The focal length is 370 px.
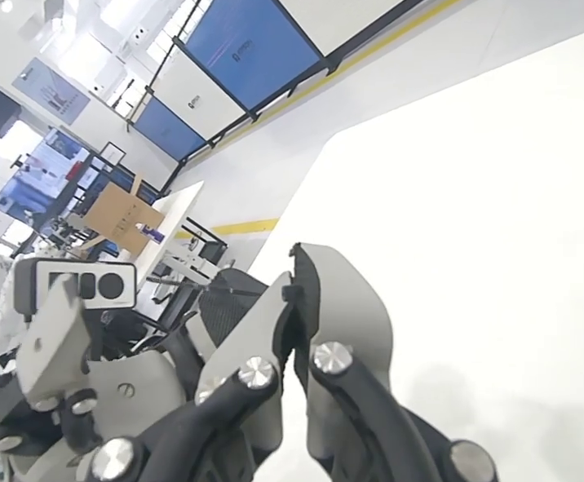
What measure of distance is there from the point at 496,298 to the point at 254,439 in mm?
265

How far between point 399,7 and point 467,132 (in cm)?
293.6

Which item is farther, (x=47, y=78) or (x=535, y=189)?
(x=47, y=78)

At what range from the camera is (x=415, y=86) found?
2.194 metres

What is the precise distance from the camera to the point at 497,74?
17.72 inches

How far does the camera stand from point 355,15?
3.026 meters

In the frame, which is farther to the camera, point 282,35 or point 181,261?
point 282,35

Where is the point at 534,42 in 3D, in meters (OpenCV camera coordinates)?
(1.102, -0.888, 1.627)

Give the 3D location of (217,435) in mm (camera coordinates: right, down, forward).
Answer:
(-15, 41, 75)

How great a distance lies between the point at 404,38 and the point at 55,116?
3956 millimetres

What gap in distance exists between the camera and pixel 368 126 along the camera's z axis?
0.656m

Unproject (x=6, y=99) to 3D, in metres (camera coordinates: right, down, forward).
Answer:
(-2.939, -1.442, 4.199)

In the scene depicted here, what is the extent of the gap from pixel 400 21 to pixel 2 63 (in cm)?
381.1

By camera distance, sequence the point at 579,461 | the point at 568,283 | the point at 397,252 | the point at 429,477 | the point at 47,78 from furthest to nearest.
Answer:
1. the point at 47,78
2. the point at 397,252
3. the point at 568,283
4. the point at 579,461
5. the point at 429,477

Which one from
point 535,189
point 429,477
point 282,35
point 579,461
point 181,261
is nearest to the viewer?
point 429,477

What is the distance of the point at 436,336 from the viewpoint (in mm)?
301

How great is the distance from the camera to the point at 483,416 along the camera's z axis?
23.6cm

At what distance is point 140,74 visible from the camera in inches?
212.99

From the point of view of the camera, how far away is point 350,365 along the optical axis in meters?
0.082

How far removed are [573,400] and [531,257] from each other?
115 millimetres

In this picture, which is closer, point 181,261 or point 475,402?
point 475,402

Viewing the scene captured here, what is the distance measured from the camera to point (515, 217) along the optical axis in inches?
12.22

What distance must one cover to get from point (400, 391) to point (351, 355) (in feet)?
0.820
